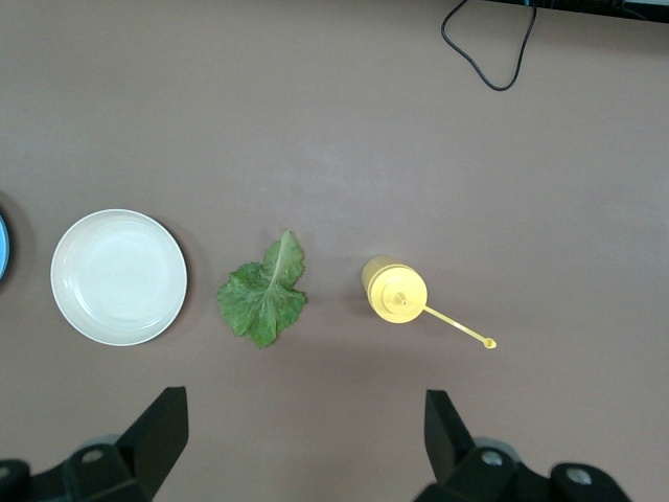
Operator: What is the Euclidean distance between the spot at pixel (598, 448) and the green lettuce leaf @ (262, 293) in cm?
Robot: 56cm
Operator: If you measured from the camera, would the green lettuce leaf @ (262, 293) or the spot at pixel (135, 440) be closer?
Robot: the spot at pixel (135, 440)
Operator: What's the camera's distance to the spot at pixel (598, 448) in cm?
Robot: 61cm
